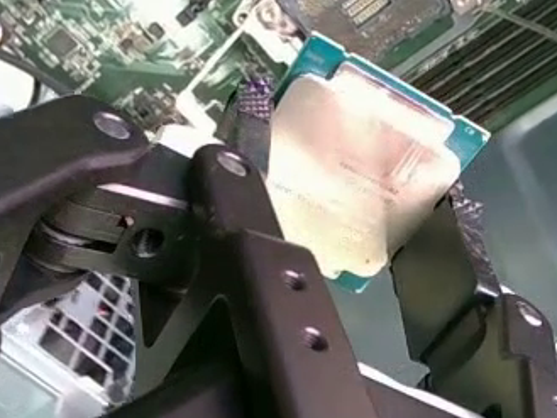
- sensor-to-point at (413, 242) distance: 15 centimeters
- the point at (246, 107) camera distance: 13 centimeters
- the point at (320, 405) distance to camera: 7 centimeters
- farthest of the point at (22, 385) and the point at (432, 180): the point at (22, 385)
